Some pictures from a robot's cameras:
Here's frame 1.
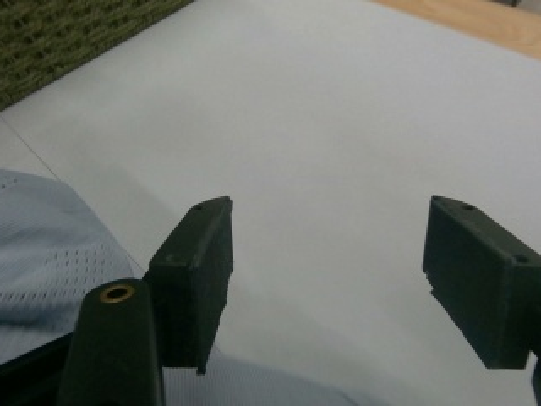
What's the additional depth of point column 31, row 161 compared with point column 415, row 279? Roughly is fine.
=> 8 cm.
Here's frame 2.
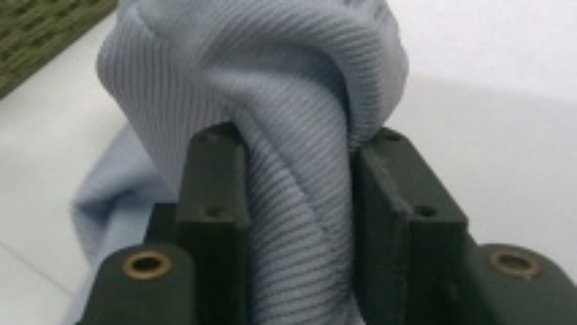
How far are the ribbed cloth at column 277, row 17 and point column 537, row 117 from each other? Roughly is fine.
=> 21 cm.
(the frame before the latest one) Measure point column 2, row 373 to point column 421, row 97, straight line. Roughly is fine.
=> 27 cm.
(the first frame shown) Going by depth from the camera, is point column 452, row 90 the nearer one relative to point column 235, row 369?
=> No.
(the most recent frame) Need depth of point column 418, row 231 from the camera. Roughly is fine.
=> 8 cm.
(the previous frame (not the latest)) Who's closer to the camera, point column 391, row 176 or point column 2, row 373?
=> Point column 2, row 373.
